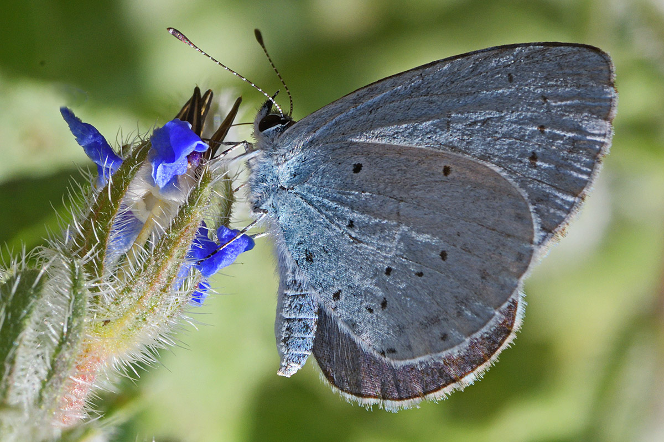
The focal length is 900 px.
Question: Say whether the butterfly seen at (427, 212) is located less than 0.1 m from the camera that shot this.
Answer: Yes.

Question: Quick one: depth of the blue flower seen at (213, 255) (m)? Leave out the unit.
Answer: 0.040

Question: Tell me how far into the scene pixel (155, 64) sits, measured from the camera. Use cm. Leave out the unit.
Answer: 5.1

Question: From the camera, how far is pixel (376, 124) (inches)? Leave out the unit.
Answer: 1.6

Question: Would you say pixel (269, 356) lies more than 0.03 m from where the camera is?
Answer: Yes.

